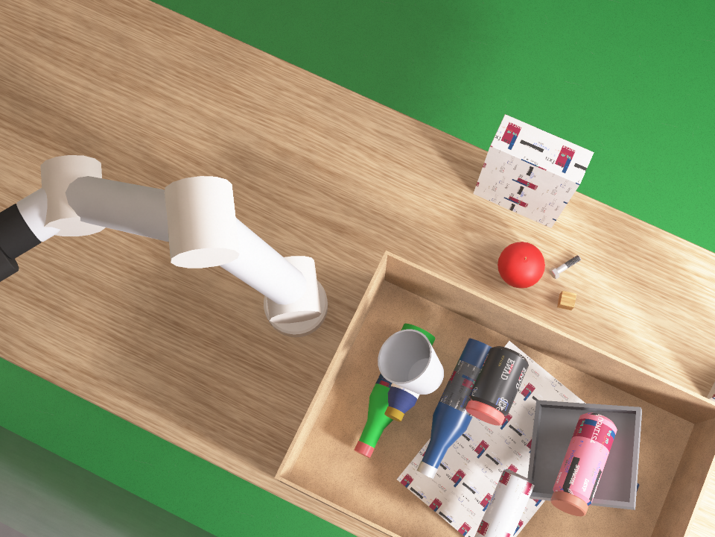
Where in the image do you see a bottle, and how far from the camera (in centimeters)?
(453, 406), 156.9 centimeters

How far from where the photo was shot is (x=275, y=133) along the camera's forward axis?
181.7cm

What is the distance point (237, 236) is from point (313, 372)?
50.7cm

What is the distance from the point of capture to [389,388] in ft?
5.265

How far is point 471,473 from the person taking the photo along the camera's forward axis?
161.7 cm

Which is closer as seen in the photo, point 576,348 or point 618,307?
point 576,348

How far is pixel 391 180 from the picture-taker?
179.4 centimetres

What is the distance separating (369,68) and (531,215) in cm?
124.7

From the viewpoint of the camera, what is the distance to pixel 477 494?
63.54 inches

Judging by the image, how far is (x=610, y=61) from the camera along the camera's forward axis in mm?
2879

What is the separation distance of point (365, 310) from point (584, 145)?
4.570 ft

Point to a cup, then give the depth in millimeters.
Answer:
(410, 362), 1587 millimeters

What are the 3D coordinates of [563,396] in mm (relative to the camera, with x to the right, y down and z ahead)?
(343, 213, 1626)

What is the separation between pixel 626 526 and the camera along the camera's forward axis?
1.635 meters

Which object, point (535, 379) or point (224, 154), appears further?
point (224, 154)

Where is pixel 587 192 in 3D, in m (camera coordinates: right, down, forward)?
(0.652, -0.217, 2.774)

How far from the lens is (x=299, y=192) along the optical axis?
1.788m

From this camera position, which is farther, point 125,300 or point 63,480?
point 63,480

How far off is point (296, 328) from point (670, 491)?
687 mm
